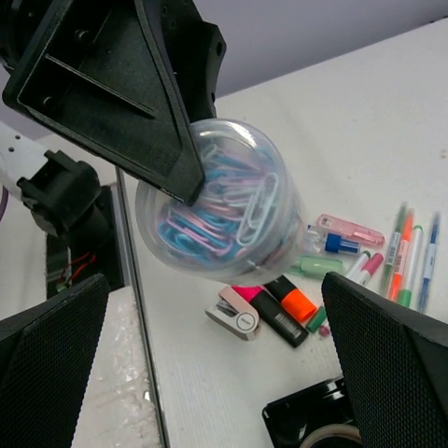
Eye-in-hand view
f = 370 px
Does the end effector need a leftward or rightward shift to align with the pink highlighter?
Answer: right
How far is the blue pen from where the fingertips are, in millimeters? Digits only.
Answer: 381
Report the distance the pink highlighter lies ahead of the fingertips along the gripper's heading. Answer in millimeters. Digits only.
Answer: 213
